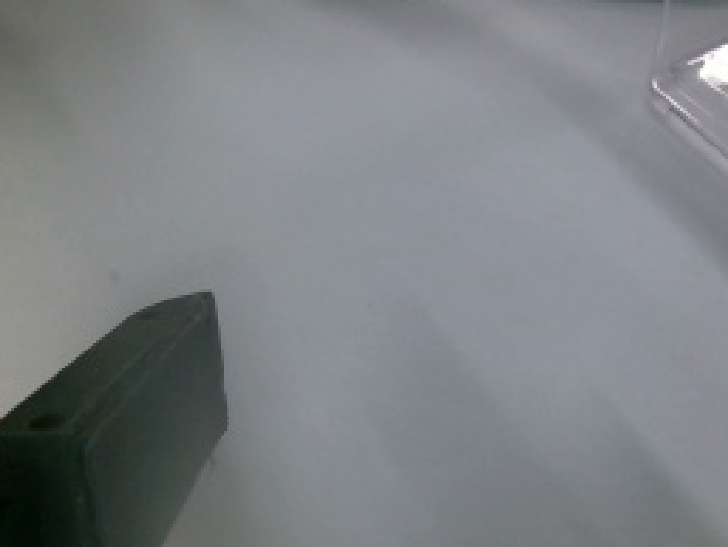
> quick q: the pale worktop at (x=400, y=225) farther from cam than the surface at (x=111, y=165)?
no
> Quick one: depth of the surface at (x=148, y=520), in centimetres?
about 7.2 centimetres
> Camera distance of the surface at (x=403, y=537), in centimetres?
about 13.1 centimetres
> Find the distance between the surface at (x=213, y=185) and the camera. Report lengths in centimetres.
about 20.8 centimetres
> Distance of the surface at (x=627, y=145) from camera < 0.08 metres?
no
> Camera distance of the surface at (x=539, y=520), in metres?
about 0.126 metres
